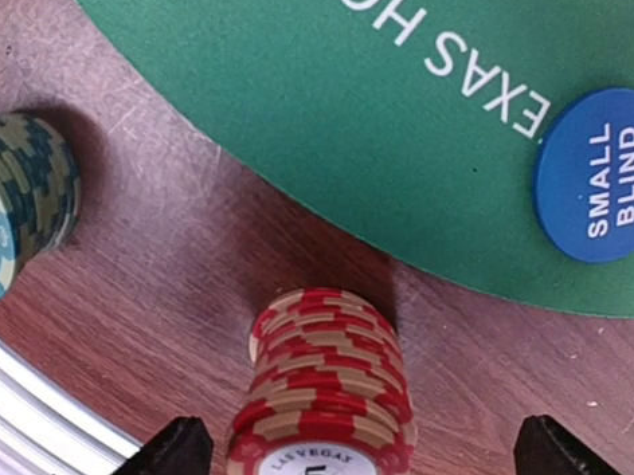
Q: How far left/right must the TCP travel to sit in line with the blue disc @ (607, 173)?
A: Right: 0.064 metres
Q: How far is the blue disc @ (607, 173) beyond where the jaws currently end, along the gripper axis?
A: ~0.039 metres
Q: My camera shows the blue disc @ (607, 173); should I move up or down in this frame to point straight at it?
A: Up
